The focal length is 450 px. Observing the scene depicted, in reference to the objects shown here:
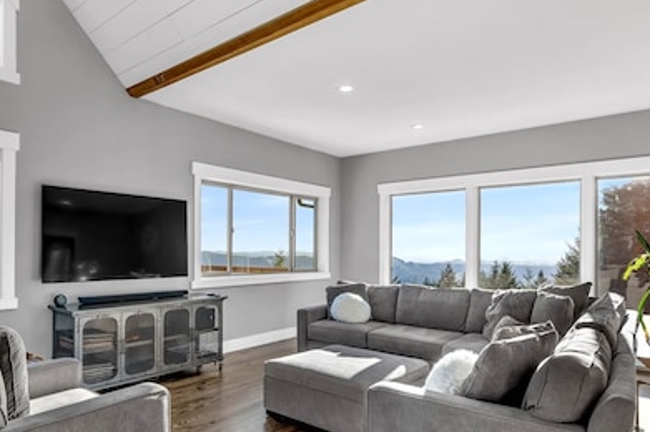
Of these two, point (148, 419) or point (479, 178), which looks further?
point (479, 178)

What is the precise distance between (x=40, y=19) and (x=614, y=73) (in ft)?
15.1

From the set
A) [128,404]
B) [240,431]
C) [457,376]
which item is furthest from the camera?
[240,431]

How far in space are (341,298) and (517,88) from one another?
2476mm

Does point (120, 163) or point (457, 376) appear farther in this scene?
point (120, 163)

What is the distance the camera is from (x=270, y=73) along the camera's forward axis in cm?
382

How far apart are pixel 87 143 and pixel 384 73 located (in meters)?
2.59

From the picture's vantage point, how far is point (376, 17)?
301 centimetres

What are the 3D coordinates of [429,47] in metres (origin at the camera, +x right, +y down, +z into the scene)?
(0.73, -1.19, 3.40)

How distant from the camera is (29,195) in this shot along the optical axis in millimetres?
3338

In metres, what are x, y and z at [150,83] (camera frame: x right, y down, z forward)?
(-1.54, -1.14, 3.91)

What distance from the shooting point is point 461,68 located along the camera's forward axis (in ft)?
12.3

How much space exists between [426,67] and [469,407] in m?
2.78

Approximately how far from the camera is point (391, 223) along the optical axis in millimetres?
6540

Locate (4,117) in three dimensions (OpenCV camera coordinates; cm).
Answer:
(-240, -73, 321)

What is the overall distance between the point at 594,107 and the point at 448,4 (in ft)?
8.76

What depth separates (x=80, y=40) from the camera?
3.78m

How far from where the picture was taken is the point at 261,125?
523 centimetres

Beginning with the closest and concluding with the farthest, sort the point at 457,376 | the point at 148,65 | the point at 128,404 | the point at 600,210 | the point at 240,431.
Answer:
the point at 128,404 → the point at 457,376 → the point at 240,431 → the point at 148,65 → the point at 600,210

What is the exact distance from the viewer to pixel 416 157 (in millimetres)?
6275

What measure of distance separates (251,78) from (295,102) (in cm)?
66

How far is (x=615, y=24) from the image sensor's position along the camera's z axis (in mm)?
3125

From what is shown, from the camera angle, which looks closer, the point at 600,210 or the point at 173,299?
the point at 173,299
